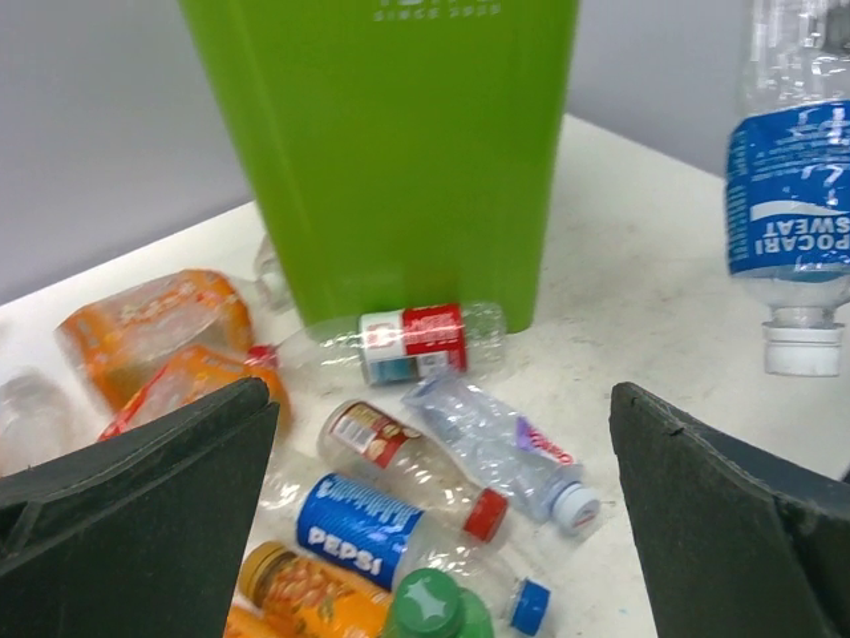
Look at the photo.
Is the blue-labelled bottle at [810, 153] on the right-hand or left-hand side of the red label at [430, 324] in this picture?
Right.
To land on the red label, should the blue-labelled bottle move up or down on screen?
Down.
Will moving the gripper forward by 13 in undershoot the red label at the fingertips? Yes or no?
No.
